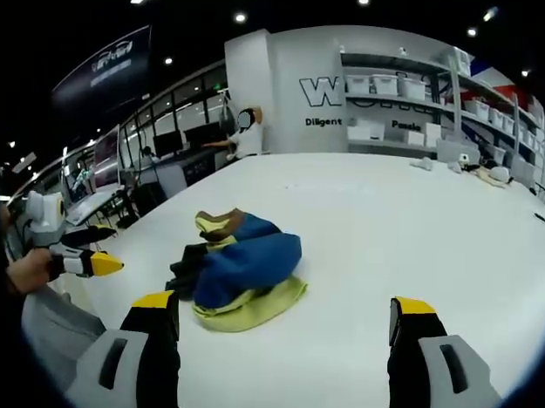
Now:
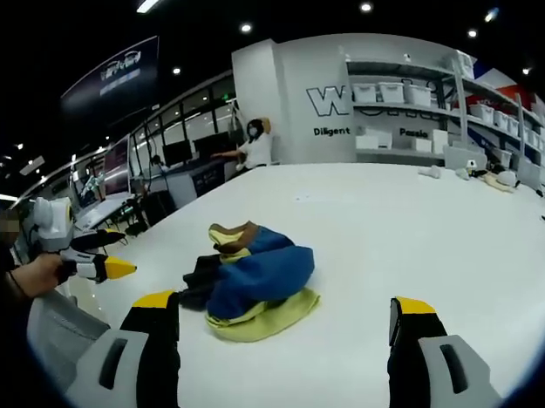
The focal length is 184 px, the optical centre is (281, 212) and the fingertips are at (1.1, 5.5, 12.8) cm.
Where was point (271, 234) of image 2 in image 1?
[258, 220]
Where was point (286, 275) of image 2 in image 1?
[273, 263]
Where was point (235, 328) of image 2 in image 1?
[222, 317]
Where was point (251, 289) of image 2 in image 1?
[237, 277]
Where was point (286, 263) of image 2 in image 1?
[273, 251]
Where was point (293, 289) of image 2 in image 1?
[280, 276]
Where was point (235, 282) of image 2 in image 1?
[220, 270]
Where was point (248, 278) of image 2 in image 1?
[234, 265]
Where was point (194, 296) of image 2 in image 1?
[181, 286]
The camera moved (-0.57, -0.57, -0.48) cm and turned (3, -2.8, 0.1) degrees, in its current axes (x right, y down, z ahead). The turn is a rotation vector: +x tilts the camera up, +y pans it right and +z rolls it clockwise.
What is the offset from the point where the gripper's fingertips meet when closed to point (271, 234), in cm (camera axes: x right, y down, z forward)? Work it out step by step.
Match in image 1: (258, 220)
Lens distortion: small
Without the rotation = (258, 220) rotated by (-3, 2.8, -0.1) degrees = (267, 230)
Shift in x = 267 - 271 = -4 px, too small to triangulate
Estimated depth ≈ 27.5 cm
Right of the camera = (x - centre x) × depth / focal length = (271 - 281) × 27.5 / 184 = -1.5 cm
Down from the camera = (y - centre y) × depth / focal length = (234 - 212) × 27.5 / 184 = 3.3 cm
Offset = (right, down, depth) - fingertips = (-1.5, 3.3, 27.5) - (1.1, 5.5, 12.8) = (-2.6, -2.2, 14.7) cm
Is that point where the fingertips would close? no
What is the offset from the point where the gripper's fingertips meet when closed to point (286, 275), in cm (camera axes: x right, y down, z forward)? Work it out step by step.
Match in image 1: (273, 263)
Lens distortion: small
Without the rotation = (273, 263) rotated by (-3, 2.8, -0.1) degrees = (282, 273)
Shift in x = 282 - 286 = -4 px, too small to triangulate
Estimated depth ≈ 21.7 cm
Right of the camera ≈ 0.7 cm
Down from the camera ≈ 7.8 cm
Offset = (right, down, depth) - fingertips = (0.7, 7.8, 21.7) - (1.1, 5.5, 12.8) = (-0.4, 2.3, 8.9) cm
Is that point where the fingertips would close? no
